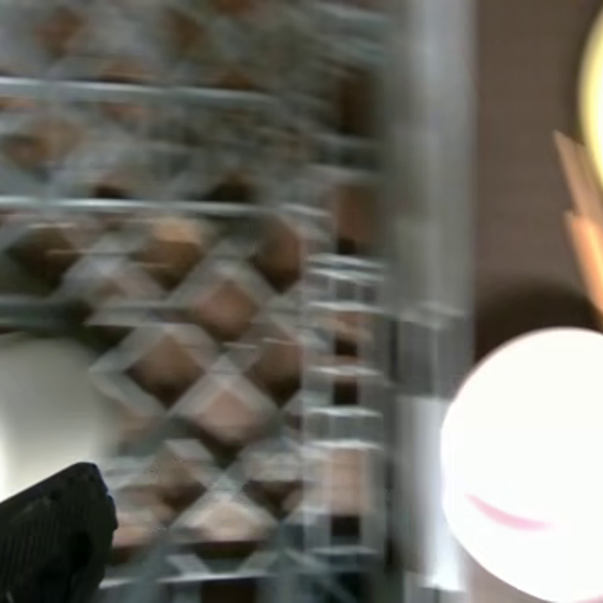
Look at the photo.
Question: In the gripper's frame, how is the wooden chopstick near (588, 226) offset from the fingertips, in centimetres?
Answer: right: 12.5 cm, down: 2.1 cm, forward: 21.4 cm

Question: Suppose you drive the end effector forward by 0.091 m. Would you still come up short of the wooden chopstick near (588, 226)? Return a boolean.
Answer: true

